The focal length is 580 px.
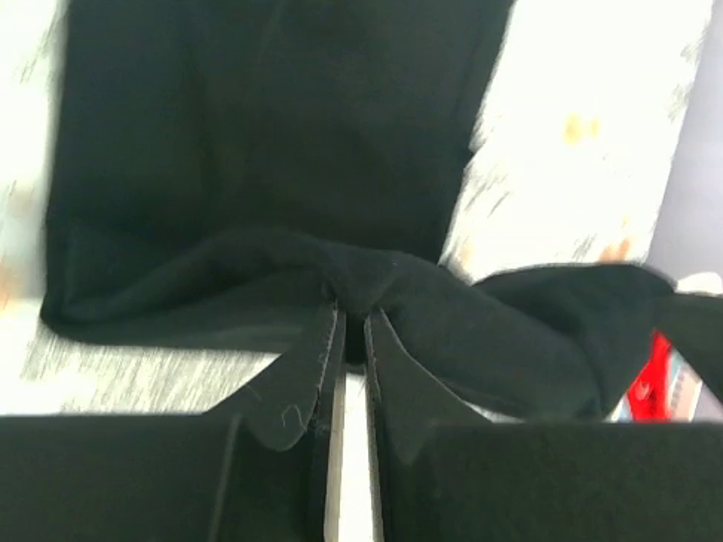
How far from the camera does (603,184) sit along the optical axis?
569mm

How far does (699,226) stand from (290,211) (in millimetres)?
575

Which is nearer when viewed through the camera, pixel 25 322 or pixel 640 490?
pixel 640 490

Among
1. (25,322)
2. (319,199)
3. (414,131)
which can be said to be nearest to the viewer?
(25,322)

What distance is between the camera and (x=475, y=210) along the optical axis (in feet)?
1.439

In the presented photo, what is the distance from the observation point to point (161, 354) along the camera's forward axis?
29.4 cm

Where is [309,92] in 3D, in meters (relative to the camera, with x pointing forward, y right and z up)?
(0.311, -0.028, 0.097)

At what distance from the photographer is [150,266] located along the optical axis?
0.875 ft

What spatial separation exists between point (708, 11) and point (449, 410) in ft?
2.393

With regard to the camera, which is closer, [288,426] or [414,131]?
[288,426]

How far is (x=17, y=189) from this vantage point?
0.229 meters

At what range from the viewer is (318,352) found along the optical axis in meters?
0.107

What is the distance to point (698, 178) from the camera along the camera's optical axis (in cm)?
68.7

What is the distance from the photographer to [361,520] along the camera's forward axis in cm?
44.4

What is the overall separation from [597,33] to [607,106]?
0.072m

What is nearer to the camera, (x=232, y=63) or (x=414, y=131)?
(x=232, y=63)

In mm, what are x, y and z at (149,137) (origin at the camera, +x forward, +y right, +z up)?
(258, -96, 60)

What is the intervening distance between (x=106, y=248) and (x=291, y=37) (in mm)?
141

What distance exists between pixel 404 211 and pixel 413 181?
0.80 inches

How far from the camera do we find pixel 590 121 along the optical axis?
1.699 ft

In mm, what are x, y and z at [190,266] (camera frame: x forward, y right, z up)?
(257, -75, 2)

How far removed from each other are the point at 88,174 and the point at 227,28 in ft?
0.309

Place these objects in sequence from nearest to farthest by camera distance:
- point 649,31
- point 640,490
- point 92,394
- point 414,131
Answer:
point 640,490 < point 92,394 < point 414,131 < point 649,31
